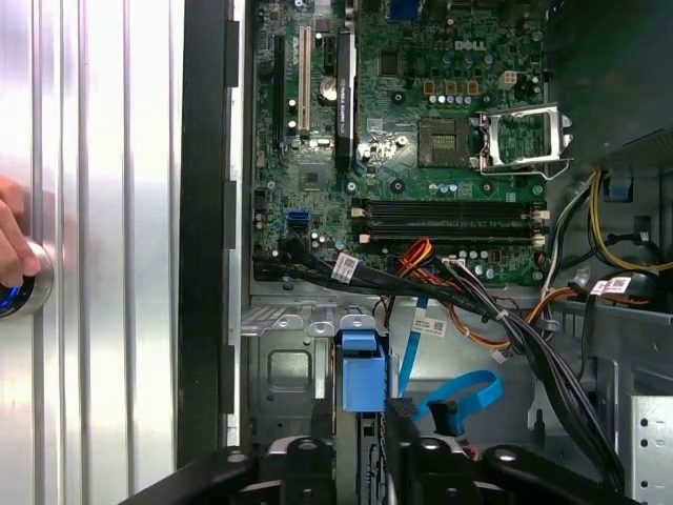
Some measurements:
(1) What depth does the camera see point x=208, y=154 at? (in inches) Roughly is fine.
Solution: 7
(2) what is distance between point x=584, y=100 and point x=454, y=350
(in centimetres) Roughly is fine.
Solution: 22
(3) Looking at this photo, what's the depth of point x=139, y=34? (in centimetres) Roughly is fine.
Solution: 36
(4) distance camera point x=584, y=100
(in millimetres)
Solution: 308
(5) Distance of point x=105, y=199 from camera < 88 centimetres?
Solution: yes
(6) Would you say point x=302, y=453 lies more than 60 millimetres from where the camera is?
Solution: yes
